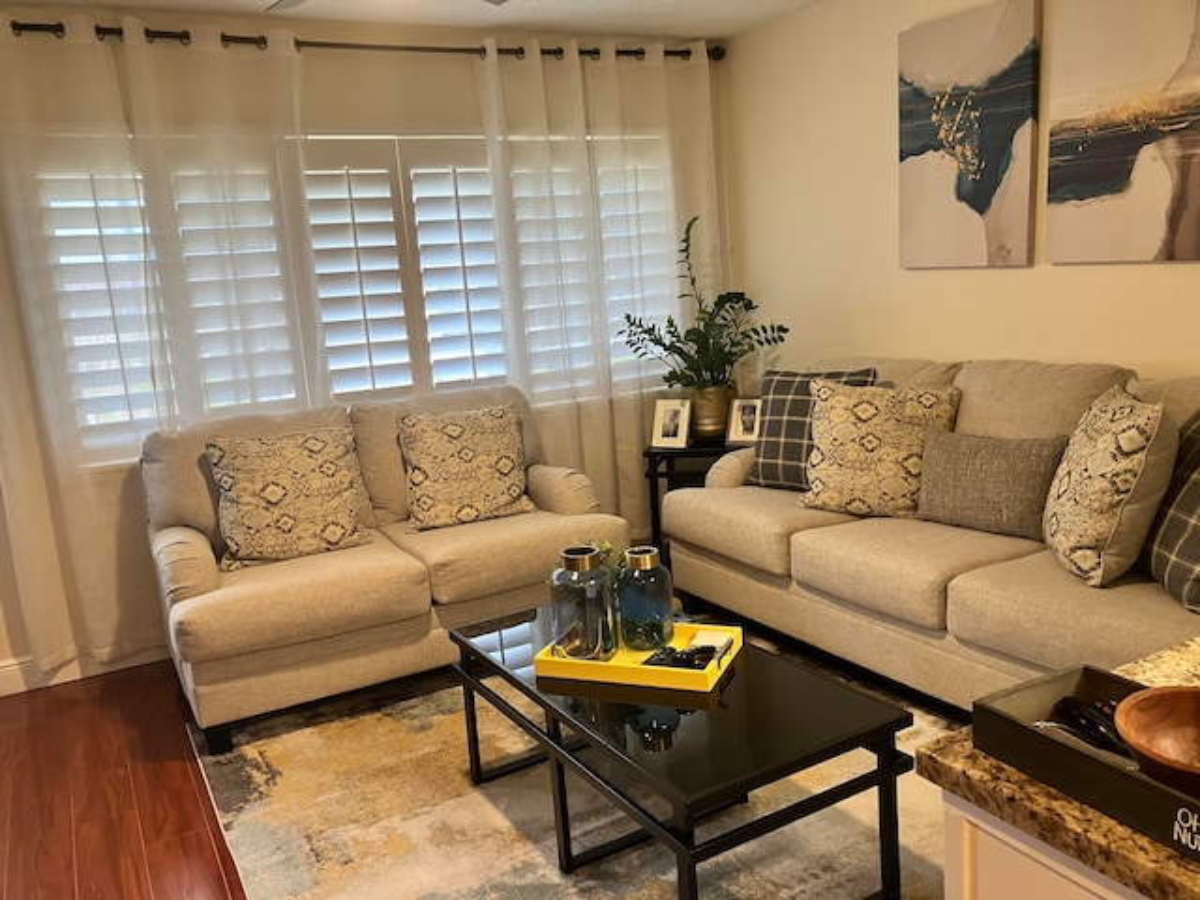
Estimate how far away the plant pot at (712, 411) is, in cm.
444.9
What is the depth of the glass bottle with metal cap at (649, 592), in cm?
241.2
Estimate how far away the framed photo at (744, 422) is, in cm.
431.6
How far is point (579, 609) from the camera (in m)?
2.40
